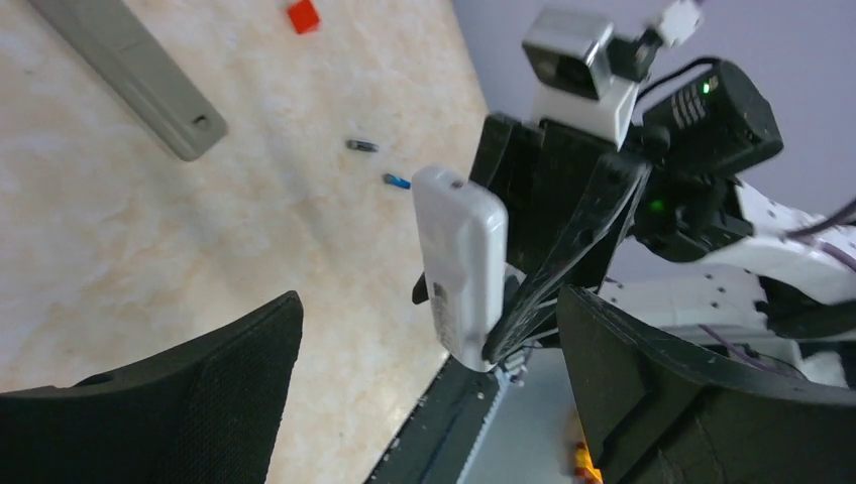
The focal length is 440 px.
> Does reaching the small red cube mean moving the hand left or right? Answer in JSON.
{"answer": "left"}
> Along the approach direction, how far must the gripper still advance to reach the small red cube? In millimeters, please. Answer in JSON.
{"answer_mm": 363}
